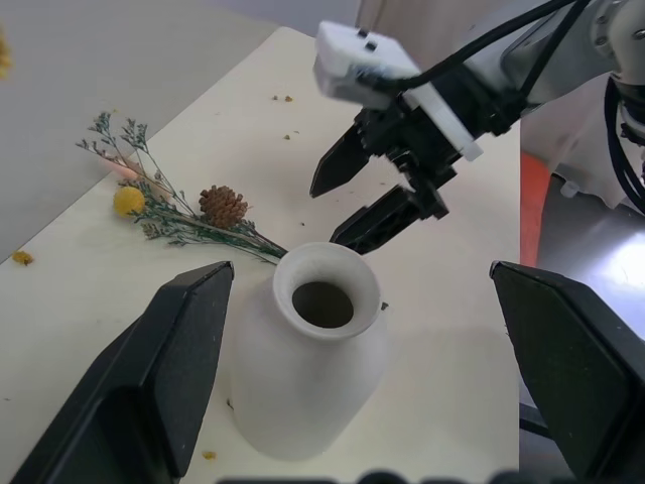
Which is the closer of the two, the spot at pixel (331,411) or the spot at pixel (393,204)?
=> the spot at pixel (331,411)
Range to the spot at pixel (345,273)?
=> approx. 182 millimetres
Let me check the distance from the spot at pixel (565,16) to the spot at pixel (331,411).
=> approx. 235 millimetres
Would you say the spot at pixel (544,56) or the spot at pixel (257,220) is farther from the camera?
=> the spot at pixel (257,220)
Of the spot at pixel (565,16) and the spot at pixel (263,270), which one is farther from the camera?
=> the spot at pixel (263,270)
